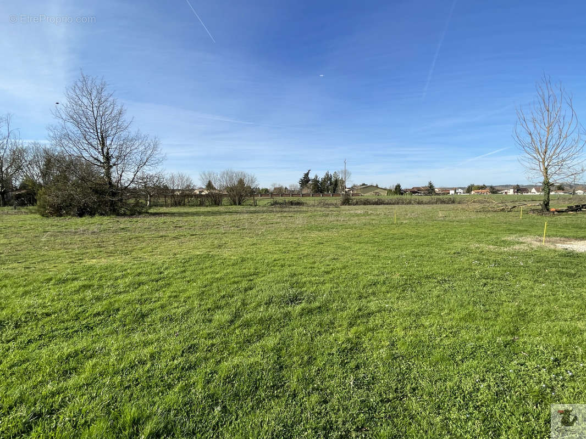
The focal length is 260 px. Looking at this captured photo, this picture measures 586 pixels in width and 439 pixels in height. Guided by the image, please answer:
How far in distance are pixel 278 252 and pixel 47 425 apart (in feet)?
20.0

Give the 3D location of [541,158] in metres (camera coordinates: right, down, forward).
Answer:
(18.85, -4.60, 19.70)

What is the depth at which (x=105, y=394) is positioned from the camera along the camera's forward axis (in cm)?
239

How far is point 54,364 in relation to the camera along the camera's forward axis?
2783mm

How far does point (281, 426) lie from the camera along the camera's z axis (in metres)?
2.12

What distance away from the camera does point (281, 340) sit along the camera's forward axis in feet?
10.9

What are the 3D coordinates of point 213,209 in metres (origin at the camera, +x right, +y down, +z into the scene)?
(-8.70, -1.05, 28.27)

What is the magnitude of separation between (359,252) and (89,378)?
6.72m

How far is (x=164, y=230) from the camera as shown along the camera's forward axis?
12.8 m

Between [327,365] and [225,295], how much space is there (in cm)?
247

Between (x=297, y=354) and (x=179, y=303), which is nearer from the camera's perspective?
(x=297, y=354)

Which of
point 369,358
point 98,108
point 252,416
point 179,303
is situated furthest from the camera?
point 98,108

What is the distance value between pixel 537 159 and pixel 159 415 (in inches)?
1076

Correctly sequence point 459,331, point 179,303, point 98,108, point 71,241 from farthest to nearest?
1. point 98,108
2. point 71,241
3. point 179,303
4. point 459,331

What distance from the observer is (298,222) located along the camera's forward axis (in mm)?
16094

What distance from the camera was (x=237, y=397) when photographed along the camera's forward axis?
2410 mm

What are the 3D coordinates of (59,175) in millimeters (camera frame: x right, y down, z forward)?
(-18081, -3378, 20094)

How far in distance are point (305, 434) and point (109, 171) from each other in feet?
81.9

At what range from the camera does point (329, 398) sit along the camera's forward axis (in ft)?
7.84

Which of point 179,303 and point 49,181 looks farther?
point 49,181

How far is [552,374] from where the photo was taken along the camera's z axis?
8.61ft

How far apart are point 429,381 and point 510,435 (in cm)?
66

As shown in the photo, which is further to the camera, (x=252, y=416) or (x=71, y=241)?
(x=71, y=241)
